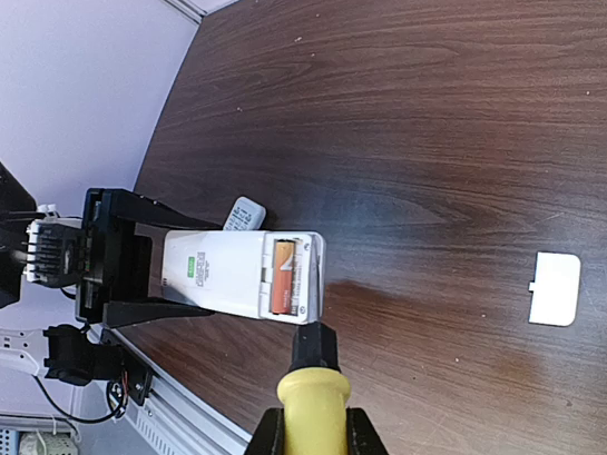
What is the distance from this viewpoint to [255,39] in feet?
1.949

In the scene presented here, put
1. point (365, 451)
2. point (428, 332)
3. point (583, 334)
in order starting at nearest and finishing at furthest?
point (365, 451) < point (583, 334) < point (428, 332)

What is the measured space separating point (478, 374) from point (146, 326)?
493 millimetres

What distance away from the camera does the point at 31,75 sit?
560 mm

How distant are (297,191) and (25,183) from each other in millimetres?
547

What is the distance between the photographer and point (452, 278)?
0.301 metres

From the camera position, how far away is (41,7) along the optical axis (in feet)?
1.775

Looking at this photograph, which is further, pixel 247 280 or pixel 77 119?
pixel 77 119

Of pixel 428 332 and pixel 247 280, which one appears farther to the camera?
pixel 428 332

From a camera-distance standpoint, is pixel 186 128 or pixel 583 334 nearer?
pixel 583 334

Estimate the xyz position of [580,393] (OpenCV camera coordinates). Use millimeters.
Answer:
(207, 125, 210)

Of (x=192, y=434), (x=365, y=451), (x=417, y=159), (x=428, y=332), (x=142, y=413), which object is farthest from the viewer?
(x=142, y=413)

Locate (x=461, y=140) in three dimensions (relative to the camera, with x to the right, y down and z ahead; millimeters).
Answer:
(148, -81, 328)

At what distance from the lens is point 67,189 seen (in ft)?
2.144

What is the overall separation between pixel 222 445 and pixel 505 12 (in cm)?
59.9

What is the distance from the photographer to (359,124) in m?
0.407

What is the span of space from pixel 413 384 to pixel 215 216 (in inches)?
13.56

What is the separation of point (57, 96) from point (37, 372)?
51.4 cm

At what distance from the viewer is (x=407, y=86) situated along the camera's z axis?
1.251 feet

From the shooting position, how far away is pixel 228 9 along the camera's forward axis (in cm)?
70.7

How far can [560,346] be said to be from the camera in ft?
0.759

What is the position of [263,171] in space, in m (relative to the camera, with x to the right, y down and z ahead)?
(-0.052, -0.072, 0.482)

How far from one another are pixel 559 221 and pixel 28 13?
2.949 ft
